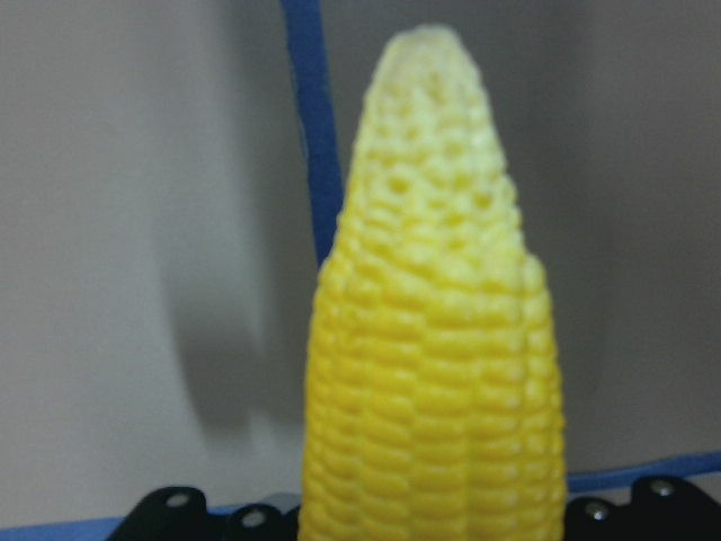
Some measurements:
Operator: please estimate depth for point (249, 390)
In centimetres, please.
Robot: 16.3 cm
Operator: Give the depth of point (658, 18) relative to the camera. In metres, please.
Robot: 0.142 m
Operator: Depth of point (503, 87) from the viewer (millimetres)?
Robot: 145 mm
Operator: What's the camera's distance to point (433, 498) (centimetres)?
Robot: 9.5 cm
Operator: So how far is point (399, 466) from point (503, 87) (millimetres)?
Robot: 105 mm
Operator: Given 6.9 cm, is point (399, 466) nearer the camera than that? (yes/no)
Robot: no
